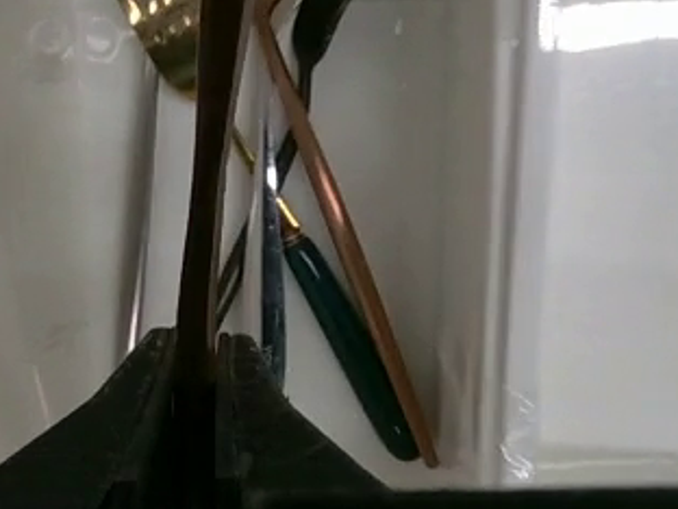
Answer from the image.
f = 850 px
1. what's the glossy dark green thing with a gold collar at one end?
a utensil handle
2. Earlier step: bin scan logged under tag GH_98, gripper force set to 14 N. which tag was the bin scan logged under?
GH_98
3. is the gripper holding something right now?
Yes, it has a long, thin item between its fingers.
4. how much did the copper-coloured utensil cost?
can't tell from the photo
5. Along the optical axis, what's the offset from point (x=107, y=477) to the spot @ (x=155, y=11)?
Roughly 18.7 centimeters farther from the camera.
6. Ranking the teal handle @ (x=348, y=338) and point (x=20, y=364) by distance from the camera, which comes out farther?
The teal handle @ (x=348, y=338), it's more distant.
